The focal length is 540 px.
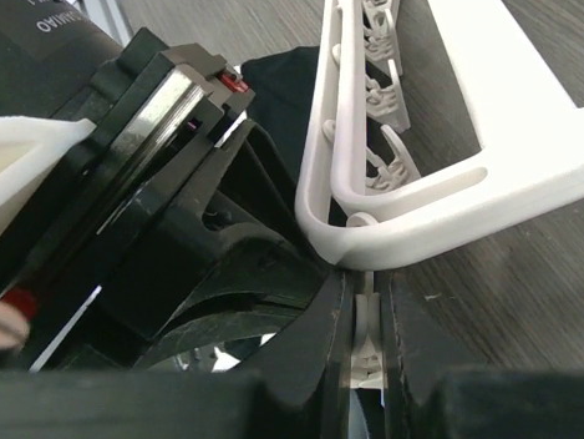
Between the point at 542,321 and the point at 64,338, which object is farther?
the point at 542,321

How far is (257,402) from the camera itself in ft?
0.14

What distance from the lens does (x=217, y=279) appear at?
0.12 m

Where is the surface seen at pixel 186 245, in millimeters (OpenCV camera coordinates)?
(-17, 4, 94)

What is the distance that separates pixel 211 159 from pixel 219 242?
0.03 metres

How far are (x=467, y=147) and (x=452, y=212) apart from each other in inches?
7.70

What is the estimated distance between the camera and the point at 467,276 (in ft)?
0.92

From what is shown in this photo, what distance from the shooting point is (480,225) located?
0.12 m

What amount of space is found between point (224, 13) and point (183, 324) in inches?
16.76

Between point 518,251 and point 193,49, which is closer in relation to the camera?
point 193,49

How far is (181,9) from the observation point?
0.55 m

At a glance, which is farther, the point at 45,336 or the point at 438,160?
the point at 438,160

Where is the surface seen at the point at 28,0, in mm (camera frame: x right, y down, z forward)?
(-52, -44, 117)

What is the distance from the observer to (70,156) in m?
0.09

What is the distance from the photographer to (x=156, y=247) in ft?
0.31

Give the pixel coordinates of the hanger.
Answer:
(553,125)

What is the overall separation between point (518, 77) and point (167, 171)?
0.344 ft

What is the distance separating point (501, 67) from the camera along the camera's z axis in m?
0.16
